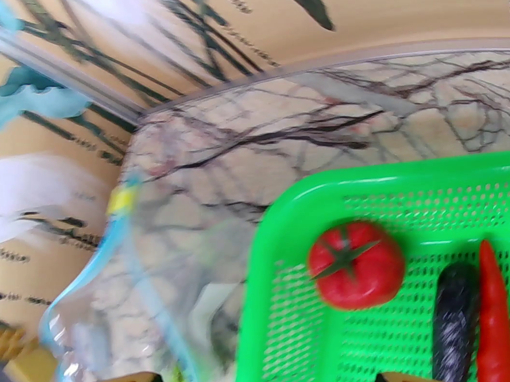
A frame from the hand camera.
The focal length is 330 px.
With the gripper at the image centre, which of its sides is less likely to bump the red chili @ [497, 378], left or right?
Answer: Left
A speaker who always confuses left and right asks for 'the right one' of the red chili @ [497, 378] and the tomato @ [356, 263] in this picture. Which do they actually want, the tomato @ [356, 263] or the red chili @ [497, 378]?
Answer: The tomato
